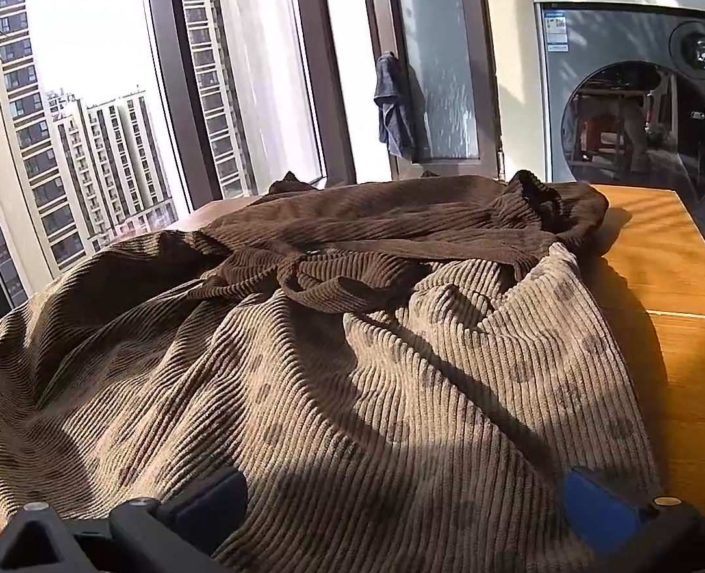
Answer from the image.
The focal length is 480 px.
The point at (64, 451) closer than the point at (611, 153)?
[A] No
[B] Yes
[B]
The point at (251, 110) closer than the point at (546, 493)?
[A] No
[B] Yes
[A]
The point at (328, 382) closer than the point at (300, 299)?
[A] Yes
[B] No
[A]
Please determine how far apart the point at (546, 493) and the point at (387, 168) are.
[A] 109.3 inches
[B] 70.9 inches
[B]
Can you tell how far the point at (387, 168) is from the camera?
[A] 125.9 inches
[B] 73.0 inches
[B]
